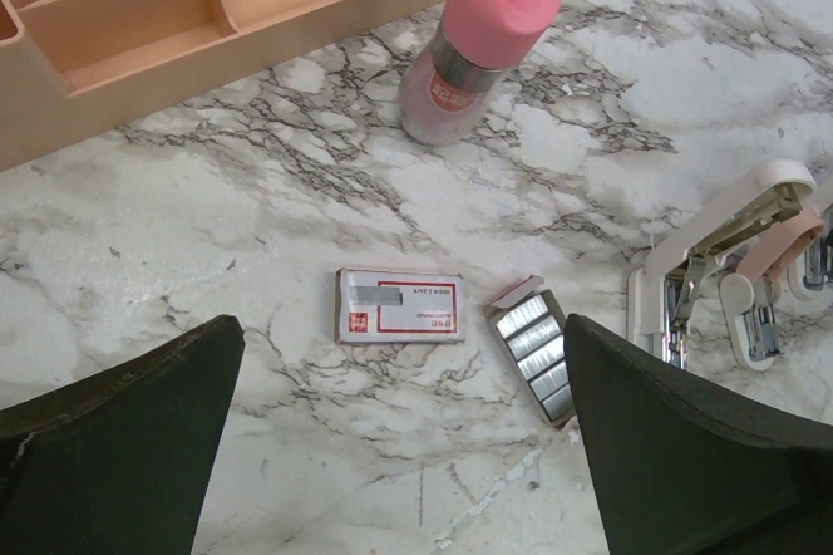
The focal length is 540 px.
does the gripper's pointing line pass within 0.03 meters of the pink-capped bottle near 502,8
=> no
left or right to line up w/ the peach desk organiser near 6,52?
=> left
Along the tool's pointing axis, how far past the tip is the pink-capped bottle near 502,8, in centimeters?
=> 12.4
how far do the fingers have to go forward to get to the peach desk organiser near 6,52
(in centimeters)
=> 10.1
